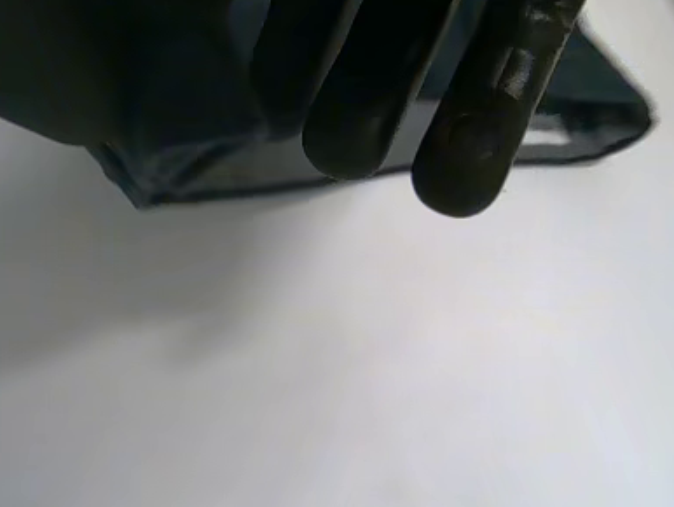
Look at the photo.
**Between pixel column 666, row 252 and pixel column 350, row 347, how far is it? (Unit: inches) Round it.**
11 inches

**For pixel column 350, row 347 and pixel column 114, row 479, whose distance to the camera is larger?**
pixel column 350, row 347

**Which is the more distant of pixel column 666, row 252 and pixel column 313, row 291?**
pixel column 666, row 252

